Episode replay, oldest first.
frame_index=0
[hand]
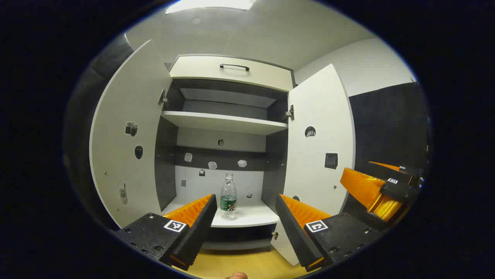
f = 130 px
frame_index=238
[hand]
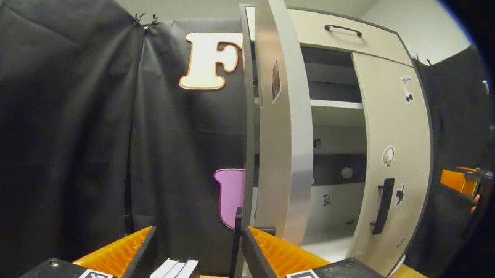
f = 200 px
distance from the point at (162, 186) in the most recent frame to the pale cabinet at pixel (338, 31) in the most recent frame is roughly 788 millimeters
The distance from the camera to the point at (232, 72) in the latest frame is 699 millimeters.
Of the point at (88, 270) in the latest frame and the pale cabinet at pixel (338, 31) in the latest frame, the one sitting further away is the pale cabinet at pixel (338, 31) in the latest frame.
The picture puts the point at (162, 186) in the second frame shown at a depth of 640 millimeters.
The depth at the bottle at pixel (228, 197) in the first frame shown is 404 millimeters.
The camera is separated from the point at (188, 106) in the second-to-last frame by 612 millimeters.
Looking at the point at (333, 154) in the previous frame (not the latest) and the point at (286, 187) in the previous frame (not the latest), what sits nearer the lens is the point at (333, 154) in the previous frame (not the latest).
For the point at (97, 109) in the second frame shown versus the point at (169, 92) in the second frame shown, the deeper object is the point at (169, 92) in the second frame shown.
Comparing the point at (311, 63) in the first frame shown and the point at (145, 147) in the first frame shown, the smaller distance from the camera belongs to the point at (145, 147) in the first frame shown.
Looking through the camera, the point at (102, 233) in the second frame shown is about 403 millimeters away.
